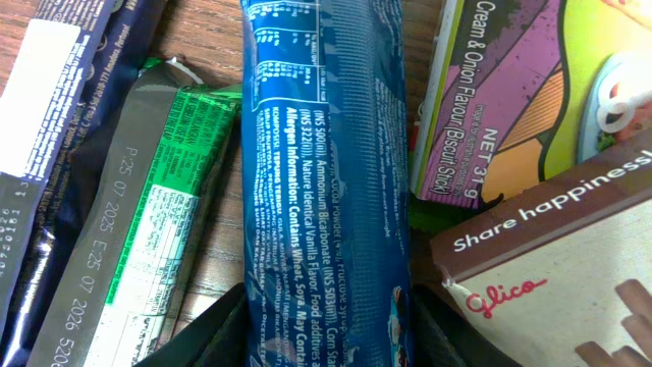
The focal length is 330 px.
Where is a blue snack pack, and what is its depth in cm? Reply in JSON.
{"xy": [324, 151], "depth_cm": 7.0}
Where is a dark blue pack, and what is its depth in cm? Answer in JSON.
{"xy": [68, 194], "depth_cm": 8.5}
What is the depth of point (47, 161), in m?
0.08
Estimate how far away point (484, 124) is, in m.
0.08
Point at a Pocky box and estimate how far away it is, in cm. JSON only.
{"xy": [540, 97], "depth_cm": 7.9}
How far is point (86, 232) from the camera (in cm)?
8.5
